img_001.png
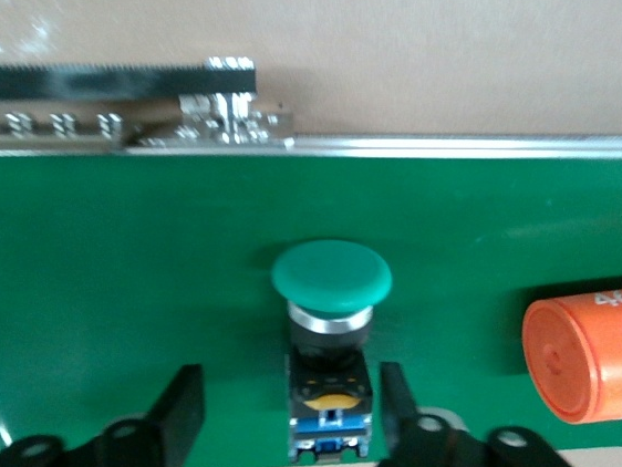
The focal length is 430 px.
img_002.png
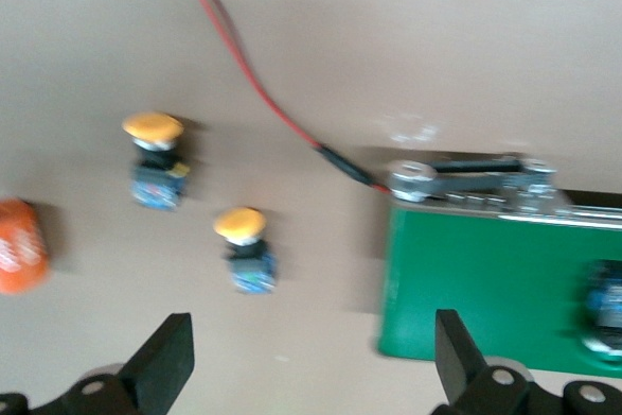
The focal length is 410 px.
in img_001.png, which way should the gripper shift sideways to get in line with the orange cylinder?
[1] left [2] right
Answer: 2
